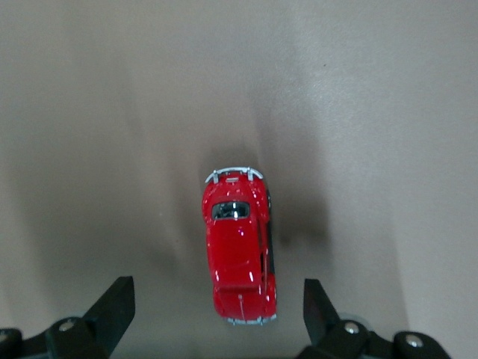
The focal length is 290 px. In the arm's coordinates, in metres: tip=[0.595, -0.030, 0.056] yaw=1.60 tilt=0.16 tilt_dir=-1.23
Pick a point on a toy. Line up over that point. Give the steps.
Toy: at (239, 250)
Spot straight below the gripper: (228, 268)
Error right in the picture ≈ 0.007 m
Error up in the picture ≈ 0.012 m
Picture right, in the arm's axes = (cos(yaw), sin(yaw)) = (cos(1.60), sin(1.60)) = (-0.029, 1.000)
Picture up, in the arm's axes = (-sin(yaw), cos(yaw)) = (-1.000, -0.029)
Move = error right · picture right + error up · picture up = 0.007 · (-0.029, 1.000) + 0.012 · (-1.000, -0.029) = (-0.012, 0.007) m
New position = tip + move = (0.595, -0.030) + (-0.012, 0.007) = (0.583, -0.023) m
Length of the move = √((-0.012)² + 0.007²) = 0.014 m
Lined up to begin with (within 0.02 m)? 0.014 < 0.02, so yes
